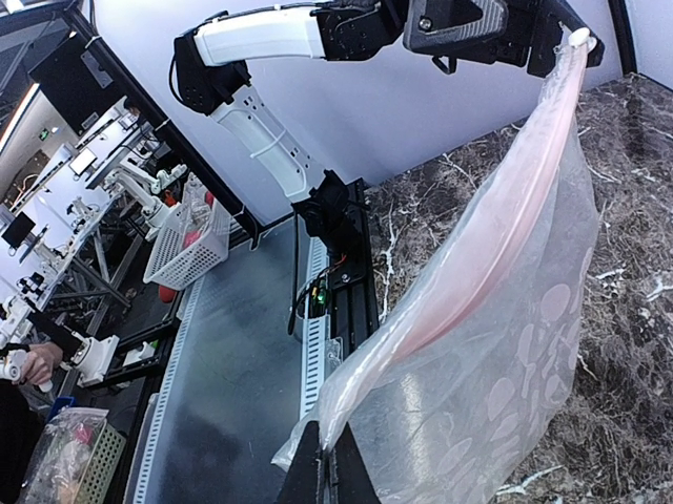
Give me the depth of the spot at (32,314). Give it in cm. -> 74.0 cm
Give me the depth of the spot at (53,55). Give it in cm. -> 61.2 cm
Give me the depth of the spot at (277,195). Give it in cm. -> 84.1 cm
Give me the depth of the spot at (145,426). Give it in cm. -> 61.9 cm
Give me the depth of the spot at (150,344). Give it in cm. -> 83.6 cm
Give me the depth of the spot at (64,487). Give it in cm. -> 50.5 cm
